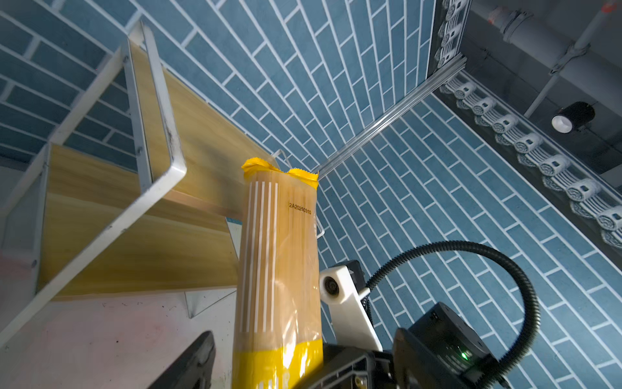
Is the distance from the camera to the spot at <364, 318> smaller than the distance from the camera to the held pack seen at <279, 269>? (Y/N)
=> N.
distance camera the spot at <313, 22>
=> Close to 17.2 inches.
Which is at a greater distance from the camera, the spot at <420, 219> or the spot at <340, 372>?
=> That would be the spot at <420, 219>.
